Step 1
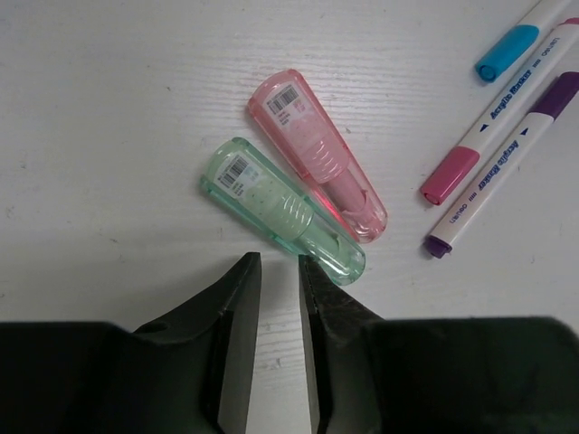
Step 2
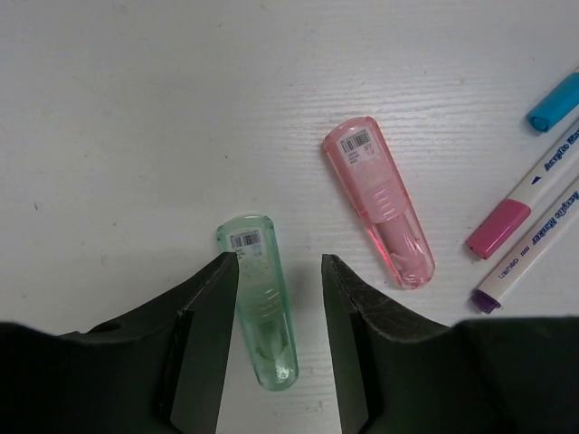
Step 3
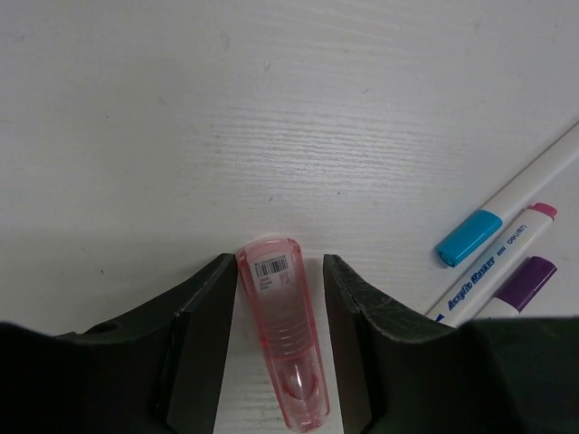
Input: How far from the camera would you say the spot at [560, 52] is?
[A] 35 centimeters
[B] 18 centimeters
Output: B
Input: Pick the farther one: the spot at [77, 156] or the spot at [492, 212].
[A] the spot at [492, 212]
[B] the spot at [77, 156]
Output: A
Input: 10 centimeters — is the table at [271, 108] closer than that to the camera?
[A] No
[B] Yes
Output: A
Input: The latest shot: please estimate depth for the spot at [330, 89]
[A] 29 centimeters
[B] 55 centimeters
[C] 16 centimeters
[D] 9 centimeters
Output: C
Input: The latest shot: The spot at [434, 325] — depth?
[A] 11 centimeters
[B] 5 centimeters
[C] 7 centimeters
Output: C
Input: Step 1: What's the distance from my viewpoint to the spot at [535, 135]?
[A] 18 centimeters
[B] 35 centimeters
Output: A
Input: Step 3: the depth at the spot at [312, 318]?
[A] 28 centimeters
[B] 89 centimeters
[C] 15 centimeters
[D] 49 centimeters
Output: C
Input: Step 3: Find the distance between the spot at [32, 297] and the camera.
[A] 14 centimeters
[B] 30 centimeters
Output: A
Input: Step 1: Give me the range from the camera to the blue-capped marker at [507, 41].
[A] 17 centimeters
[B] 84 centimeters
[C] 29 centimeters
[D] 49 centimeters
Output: A
